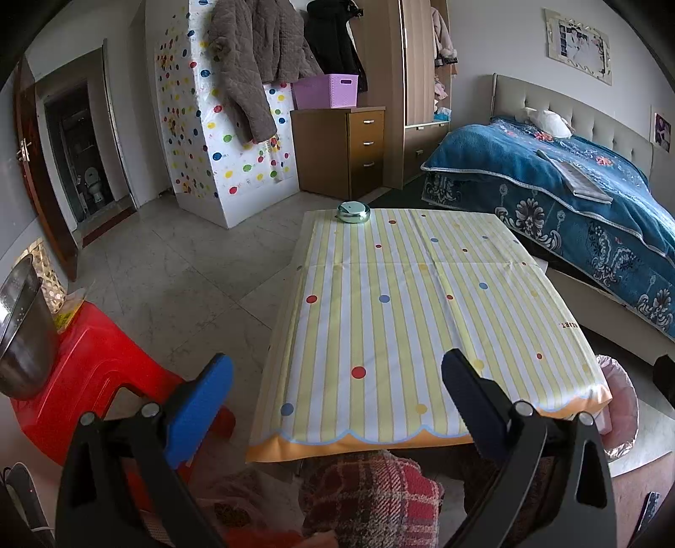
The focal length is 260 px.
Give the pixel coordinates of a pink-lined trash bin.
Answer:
[618, 405]

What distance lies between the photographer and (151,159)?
193.8cm

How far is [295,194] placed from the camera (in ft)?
5.55

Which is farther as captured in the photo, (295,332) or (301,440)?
(295,332)

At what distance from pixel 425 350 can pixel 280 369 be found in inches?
6.41

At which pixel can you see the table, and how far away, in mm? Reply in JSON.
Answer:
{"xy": [422, 295], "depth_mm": 339}

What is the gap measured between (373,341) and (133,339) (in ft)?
3.46

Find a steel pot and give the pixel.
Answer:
(25, 337)

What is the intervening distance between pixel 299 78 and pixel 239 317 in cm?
135.9

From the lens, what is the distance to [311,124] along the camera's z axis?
4.363 feet

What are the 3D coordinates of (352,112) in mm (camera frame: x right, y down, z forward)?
(86, -924, 1175)

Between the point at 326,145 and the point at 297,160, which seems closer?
the point at 326,145

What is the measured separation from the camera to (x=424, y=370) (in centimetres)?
25.4

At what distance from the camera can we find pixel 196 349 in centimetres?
80.5

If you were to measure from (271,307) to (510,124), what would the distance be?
82.24 inches

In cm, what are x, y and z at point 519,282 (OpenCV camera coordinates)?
(29.7, -0.4, 34.8)

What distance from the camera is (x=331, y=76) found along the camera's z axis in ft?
3.54

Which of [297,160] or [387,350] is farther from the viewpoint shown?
[297,160]

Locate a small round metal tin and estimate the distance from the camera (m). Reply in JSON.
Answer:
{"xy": [353, 211], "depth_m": 0.492}

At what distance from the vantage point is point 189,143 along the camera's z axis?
114.7cm

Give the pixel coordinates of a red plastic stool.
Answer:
(97,380)

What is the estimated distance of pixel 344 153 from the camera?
4.378 feet
